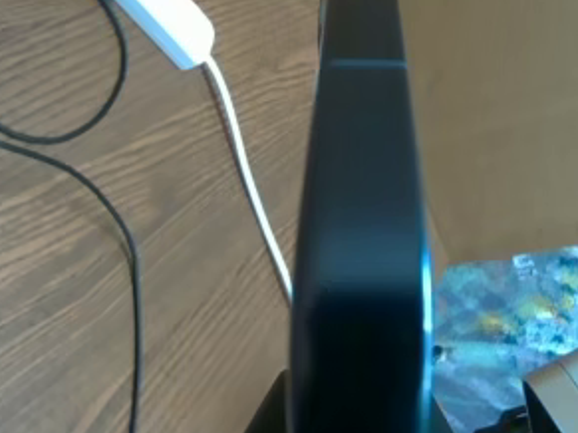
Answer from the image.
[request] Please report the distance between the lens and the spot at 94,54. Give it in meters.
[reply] 0.570 meters.
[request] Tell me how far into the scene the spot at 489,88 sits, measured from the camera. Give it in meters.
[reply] Looks like 0.949 meters.
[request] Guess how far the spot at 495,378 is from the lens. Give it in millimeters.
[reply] 1188 millimeters, roughly.
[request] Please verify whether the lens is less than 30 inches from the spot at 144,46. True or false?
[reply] True
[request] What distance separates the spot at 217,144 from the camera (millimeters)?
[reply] The spot at 217,144 sits about 677 millimeters away.
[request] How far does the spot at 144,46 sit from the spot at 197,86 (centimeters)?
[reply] Roughly 7.4 centimeters.
